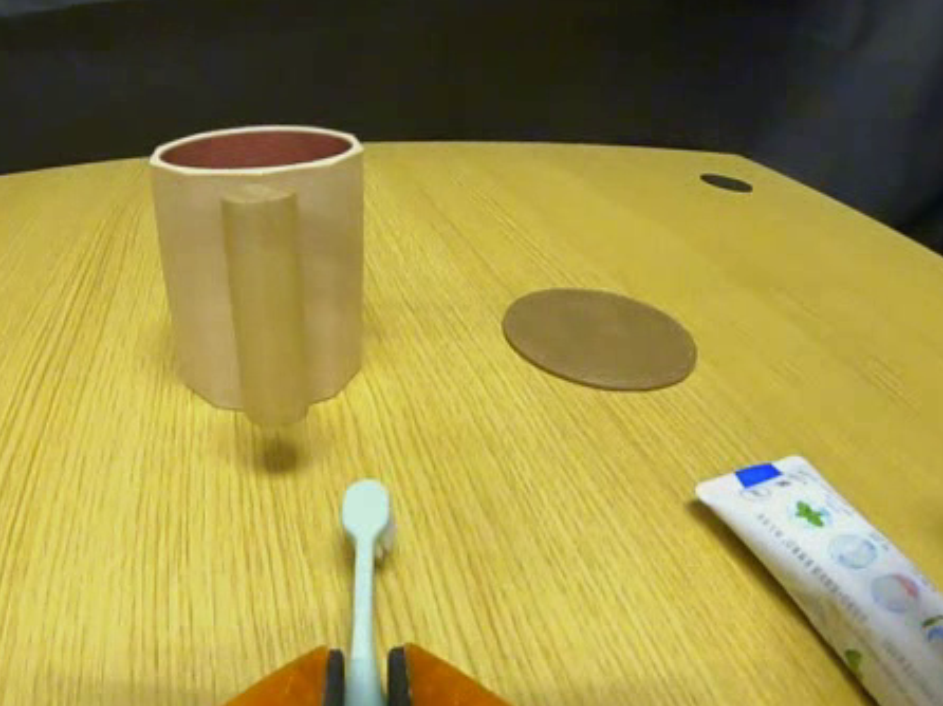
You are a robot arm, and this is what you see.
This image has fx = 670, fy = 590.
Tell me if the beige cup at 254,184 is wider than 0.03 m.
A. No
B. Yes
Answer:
B
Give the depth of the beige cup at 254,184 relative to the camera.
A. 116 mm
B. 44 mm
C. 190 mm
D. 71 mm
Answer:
C
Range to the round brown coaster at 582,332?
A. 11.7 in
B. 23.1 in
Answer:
A
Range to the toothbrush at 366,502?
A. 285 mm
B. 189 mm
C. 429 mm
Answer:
B
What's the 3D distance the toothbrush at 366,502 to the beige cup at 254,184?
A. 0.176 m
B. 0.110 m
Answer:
B
